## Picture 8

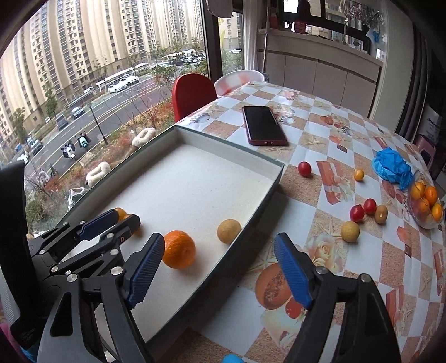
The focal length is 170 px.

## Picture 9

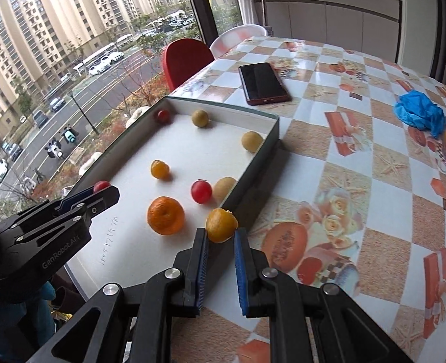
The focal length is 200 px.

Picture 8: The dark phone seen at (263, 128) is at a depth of thirteen inches.
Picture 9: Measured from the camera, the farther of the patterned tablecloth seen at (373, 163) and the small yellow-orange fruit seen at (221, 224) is the patterned tablecloth.
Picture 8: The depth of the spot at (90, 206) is eight inches.
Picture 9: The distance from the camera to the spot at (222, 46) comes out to forty-six inches.
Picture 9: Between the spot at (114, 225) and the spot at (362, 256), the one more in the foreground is the spot at (362, 256).
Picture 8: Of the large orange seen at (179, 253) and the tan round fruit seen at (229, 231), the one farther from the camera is the tan round fruit.
